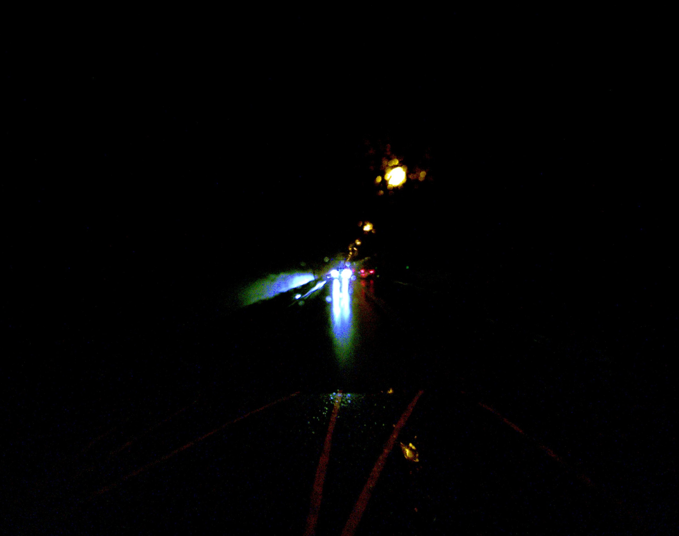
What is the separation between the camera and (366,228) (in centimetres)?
1958

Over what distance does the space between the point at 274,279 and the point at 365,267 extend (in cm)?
2097

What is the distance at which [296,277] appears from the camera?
1777 cm

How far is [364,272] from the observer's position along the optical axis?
105 feet

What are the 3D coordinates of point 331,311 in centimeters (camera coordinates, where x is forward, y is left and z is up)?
(925, 35, -158)

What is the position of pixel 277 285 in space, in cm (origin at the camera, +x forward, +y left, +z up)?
(1290, 342, -81)

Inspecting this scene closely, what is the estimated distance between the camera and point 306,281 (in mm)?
22114

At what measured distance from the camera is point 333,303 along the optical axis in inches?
438

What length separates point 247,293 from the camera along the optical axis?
8717mm

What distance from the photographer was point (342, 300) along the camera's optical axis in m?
12.1

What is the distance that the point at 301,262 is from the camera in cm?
2056

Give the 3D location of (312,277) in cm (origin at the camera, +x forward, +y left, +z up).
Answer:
(2702, 319, -75)

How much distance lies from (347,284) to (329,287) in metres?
3.64

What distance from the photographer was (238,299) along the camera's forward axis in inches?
315
